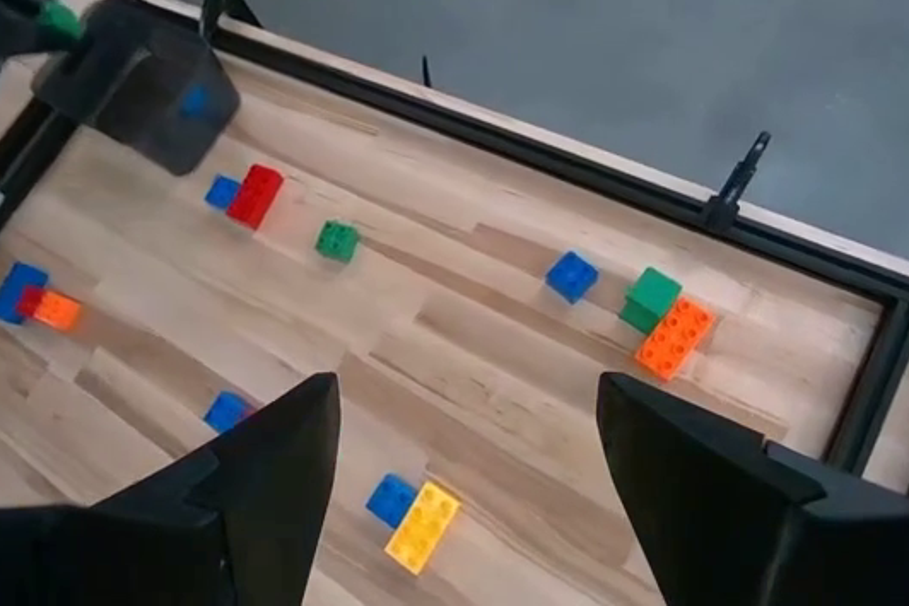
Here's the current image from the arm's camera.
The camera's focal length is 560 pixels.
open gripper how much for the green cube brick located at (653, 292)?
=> About 1.3 inches.
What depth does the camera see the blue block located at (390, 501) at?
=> About 17.9 inches.
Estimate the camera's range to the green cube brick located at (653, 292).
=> About 16.4 inches.
